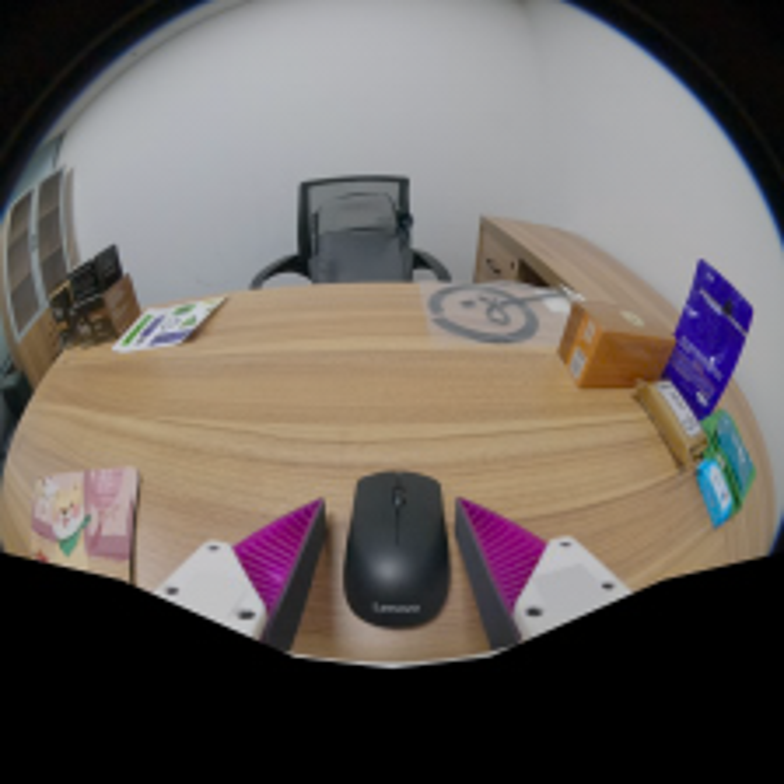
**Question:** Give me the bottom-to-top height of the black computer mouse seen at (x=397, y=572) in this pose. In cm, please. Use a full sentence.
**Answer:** The black computer mouse seen at (x=397, y=572) stands 3 centimetres high.

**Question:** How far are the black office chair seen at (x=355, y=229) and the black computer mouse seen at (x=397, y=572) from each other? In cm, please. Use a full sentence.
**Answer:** Measured point to point, the black office chair seen at (x=355, y=229) and the black computer mouse seen at (x=397, y=572) are 101 centimetres apart.

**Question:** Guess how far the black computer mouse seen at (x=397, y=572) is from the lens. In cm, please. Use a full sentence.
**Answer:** The estimated depth of the black computer mouse seen at (x=397, y=572) from the camera is 14 centimetres.

